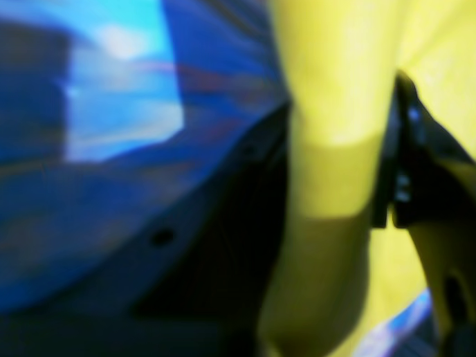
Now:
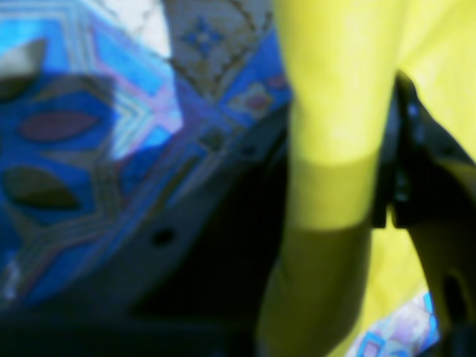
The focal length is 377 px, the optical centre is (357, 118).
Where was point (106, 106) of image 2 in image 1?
moved
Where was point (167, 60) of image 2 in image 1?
moved
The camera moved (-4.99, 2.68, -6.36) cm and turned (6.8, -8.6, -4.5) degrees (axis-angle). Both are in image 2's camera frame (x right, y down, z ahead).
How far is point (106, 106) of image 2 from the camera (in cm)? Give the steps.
In image 1: it moved, so can't triangulate
Depth ≈ 11.1 cm
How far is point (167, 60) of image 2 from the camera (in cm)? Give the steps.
In image 1: it moved, so can't triangulate
Depth ≈ 11.8 cm
